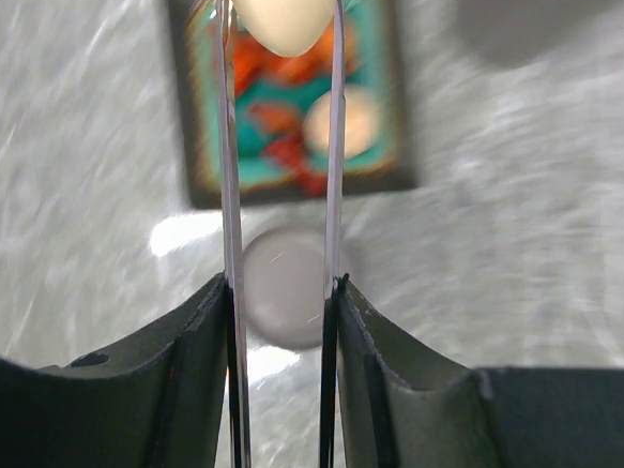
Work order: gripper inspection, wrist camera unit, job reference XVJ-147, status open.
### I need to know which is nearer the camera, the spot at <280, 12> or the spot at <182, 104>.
spot at <280, 12>

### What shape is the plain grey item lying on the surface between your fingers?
It is round, like a disc.

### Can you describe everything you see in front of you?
My two dark gripper jaws, with long thin fingers, reach out over a grey, mottled surface. Near the fingertips is a dark-edged square container with a teal-green inside, holding orange, red and cream items, and a round pale item is at the tips. A plain grey disc lies closer to me, a dark grey object is partly visible at the top right, and much of the view is blurred.

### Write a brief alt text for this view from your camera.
Gripper above a blurry grey surface with a colourful tray

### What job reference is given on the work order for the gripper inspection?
The job reference is XVJ-147.

